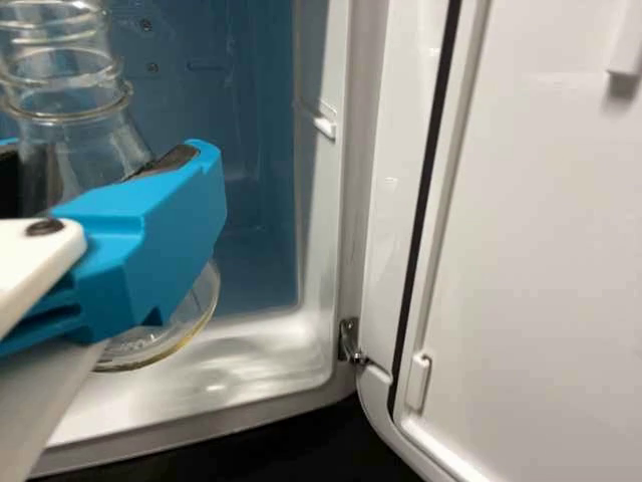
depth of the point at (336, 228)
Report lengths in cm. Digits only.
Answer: 23.4
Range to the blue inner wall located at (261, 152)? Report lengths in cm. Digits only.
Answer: 40.7
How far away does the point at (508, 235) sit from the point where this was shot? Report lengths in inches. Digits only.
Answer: 6.7
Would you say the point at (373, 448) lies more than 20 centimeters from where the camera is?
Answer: yes
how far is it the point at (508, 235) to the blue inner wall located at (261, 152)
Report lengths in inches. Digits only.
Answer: 11.1
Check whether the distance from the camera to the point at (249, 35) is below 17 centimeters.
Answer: no
